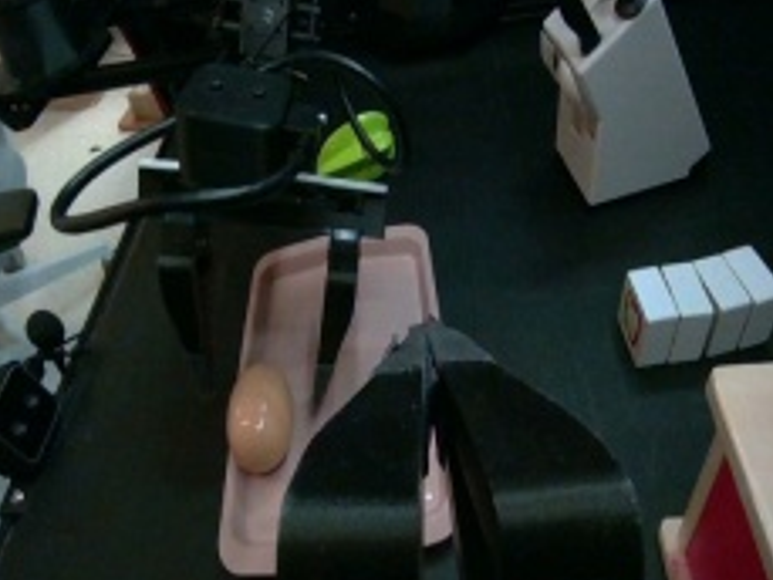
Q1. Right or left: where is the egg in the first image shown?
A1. Left.

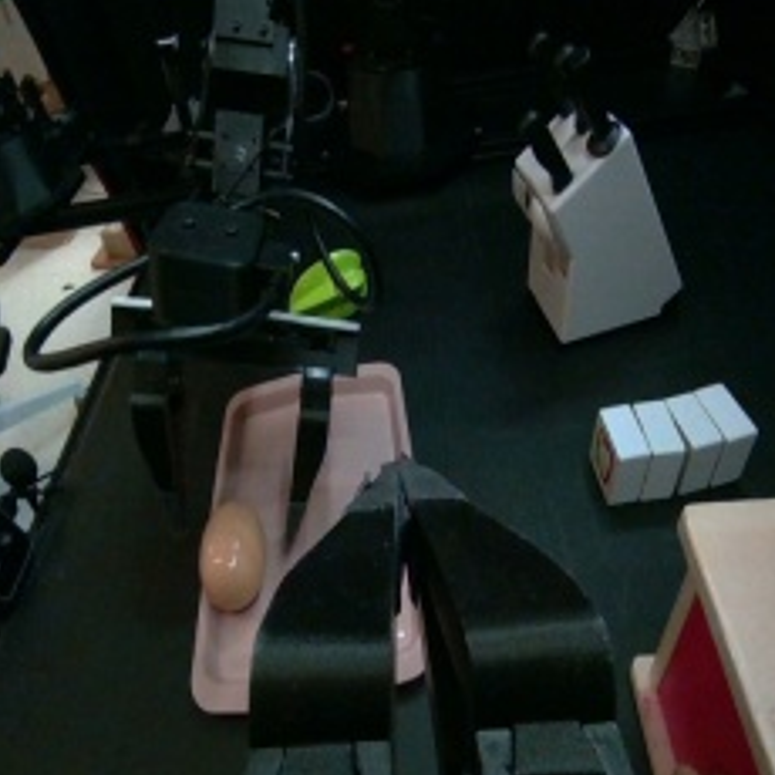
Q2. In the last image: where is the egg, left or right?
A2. Left.

